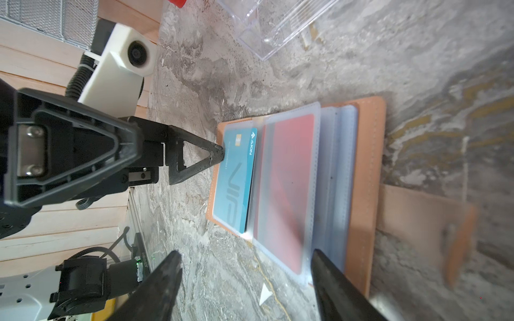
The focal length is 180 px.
**Give the distance from the end effector fingertips to the teal credit card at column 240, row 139. [cm] Answer in JSON.**
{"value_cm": 10.3}

